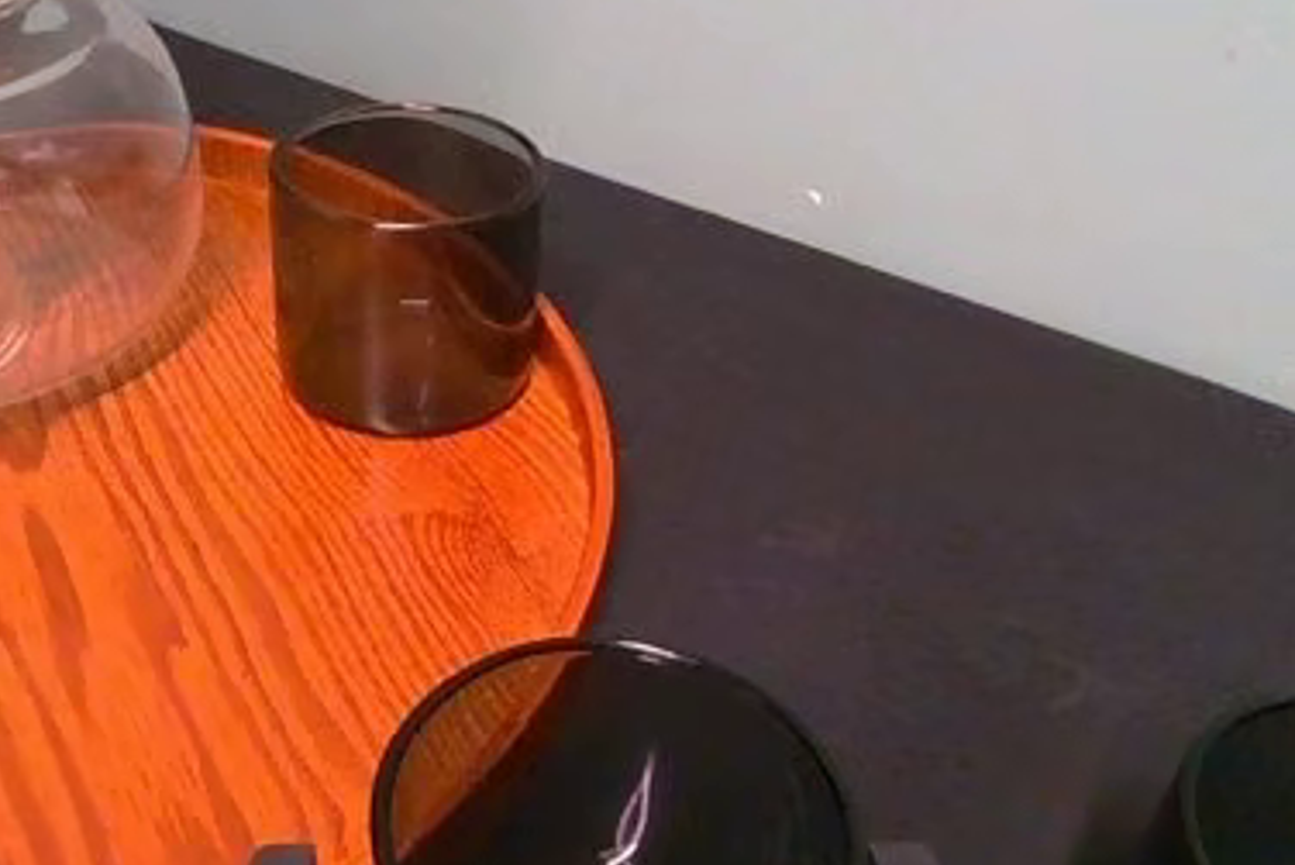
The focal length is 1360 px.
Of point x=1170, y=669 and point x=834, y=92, point x=1170, y=669 is lower.
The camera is 19.8 centimetres above the work surface.
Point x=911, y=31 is 6.9 centimetres above the work surface.
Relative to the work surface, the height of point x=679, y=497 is 0.0 centimetres.
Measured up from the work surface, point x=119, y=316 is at 2.5 centimetres.
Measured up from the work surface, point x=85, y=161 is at 6.1 centimetres.
